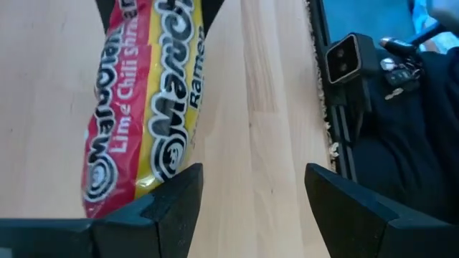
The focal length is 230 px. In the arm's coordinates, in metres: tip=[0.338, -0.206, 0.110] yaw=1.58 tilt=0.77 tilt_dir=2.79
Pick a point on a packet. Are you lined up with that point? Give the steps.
Packet: at (147, 107)
Going straight down, the gripper lands at: (202, 194)
Offset right in the image ≈ -0.050 m
Offset up in the image ≈ 0.018 m
Image right, in the arm's axes = (cos(yaw), sin(yaw)) = (cos(1.58), sin(1.58)) = (-0.009, 1.000)
Image up, in the arm's axes = (-sin(yaw), cos(yaw)) = (-1.000, -0.009)
Move = offset right × image right + offset up × image up = -0.050 × (-0.009, 1.000) + 0.018 × (-1.000, -0.009) = (-0.018, -0.050) m
New position = tip + move = (0.338, -0.206) + (-0.018, -0.050) = (0.320, -0.256) m
Length of the move = √((-0.018)² + (-0.050)²) = 0.053 m
Lined up (within 0.02 m)? 0.053 ≥ 0.02, so no
